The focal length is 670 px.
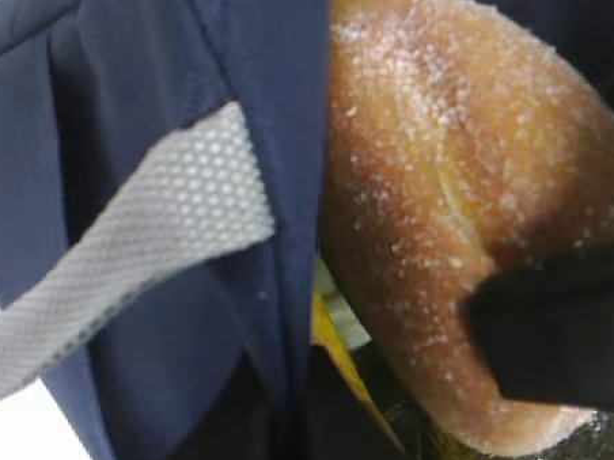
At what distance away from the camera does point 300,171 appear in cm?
9.5

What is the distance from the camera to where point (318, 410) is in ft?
0.306

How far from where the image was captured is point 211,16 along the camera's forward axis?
90mm

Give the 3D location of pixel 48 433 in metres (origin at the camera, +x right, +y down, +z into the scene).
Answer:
(-0.093, 0.073, 0.236)

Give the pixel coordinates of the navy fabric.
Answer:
[154, 69]

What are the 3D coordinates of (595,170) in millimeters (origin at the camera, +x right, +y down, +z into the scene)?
(48, -10, 116)

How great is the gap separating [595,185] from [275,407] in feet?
0.214

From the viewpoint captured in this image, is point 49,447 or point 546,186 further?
point 49,447

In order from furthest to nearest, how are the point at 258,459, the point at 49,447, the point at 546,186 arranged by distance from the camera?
the point at 49,447, the point at 546,186, the point at 258,459

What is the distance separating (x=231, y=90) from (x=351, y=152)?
29 millimetres

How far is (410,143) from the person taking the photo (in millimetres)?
113

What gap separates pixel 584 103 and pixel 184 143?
0.230ft

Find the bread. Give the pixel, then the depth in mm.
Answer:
[451,178], 115 mm

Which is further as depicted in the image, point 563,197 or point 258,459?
point 563,197

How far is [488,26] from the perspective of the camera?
4.63 inches

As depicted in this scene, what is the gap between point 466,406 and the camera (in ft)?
0.395

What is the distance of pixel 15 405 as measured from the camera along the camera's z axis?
232mm

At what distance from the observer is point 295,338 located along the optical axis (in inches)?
3.95

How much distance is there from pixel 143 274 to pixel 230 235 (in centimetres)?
1.5
